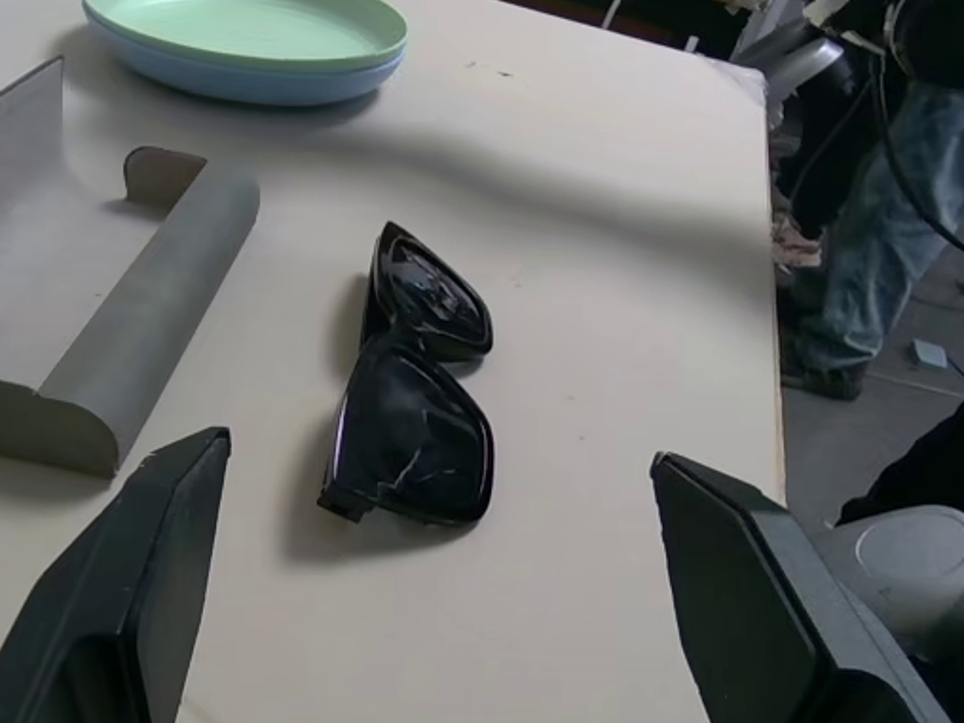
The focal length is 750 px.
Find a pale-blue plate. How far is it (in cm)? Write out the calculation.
Position in the image: (243, 74)
Edges: (112, 53), (382, 84)
Apparent size = sqrt((382 - 112)**2 + (84 - 53)**2) = 272 px
Actual size ~ 15.5 cm
Distance from the camera = focal length * actual size / apparent size = 750 * 15.5 / 272 = 42.7 cm
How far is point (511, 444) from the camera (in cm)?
26.3
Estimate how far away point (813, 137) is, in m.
1.57
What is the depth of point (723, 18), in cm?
110.3
